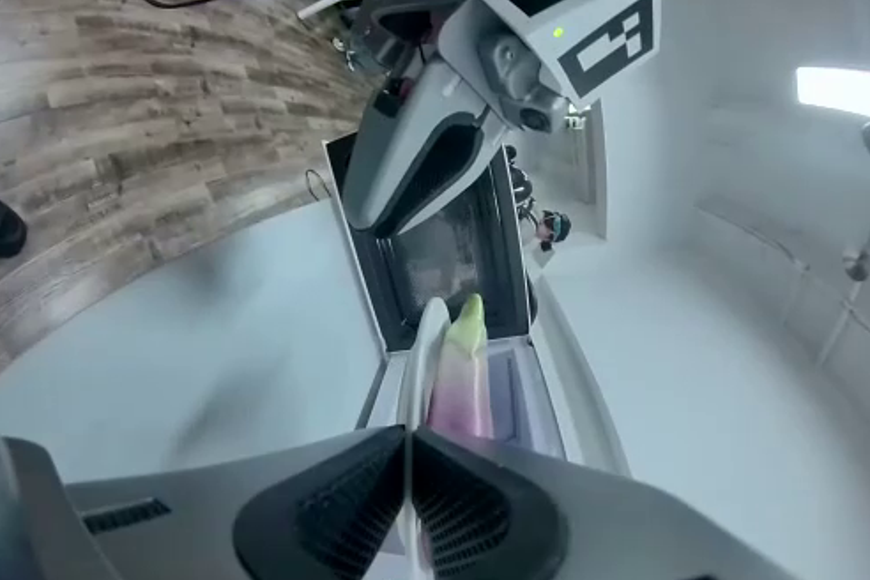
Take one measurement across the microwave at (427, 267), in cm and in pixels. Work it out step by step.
Real span ≈ 24.1 cm
Opposite edges: (366, 286), (518, 240)
Apparent span = sqrt((518 - 366)^2 + (286 - 240)^2) = 159 px
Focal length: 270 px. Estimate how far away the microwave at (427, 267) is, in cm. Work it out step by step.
Distance = focal length * real span / apparent span = 270 * 24.1 / 159 = 40.9 cm
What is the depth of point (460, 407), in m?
0.143
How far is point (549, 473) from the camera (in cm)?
6.1
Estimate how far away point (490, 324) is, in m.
0.405
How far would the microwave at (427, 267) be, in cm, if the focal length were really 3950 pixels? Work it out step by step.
Distance = focal length * real span / apparent span = 3950 * 24.1 / 159 = 598.7 cm
